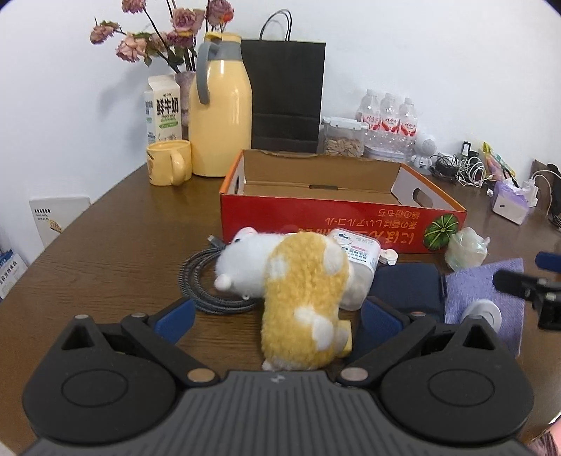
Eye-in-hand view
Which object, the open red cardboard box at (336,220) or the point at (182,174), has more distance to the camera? the point at (182,174)
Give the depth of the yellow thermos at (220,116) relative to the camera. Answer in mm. 472 mm
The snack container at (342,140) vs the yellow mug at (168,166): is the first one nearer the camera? no
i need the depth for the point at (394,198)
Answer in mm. 498 mm
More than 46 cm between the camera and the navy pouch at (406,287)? no
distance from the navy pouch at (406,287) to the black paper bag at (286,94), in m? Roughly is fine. 0.55 m
